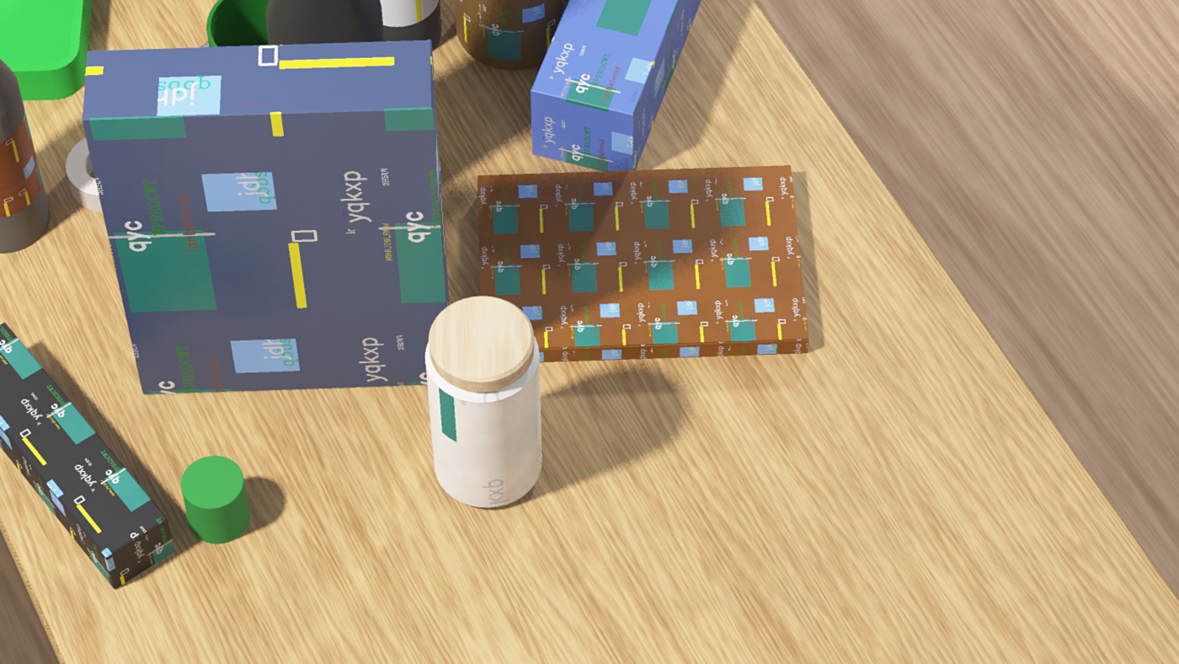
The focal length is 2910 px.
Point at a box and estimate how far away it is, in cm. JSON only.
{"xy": [272, 211], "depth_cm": 179.6}
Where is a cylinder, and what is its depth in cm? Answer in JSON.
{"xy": [216, 499], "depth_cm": 185.2}
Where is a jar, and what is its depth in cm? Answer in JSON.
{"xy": [484, 401], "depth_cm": 179.4}
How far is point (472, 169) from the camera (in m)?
2.06
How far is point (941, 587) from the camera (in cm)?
186.4
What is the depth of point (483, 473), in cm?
185.9
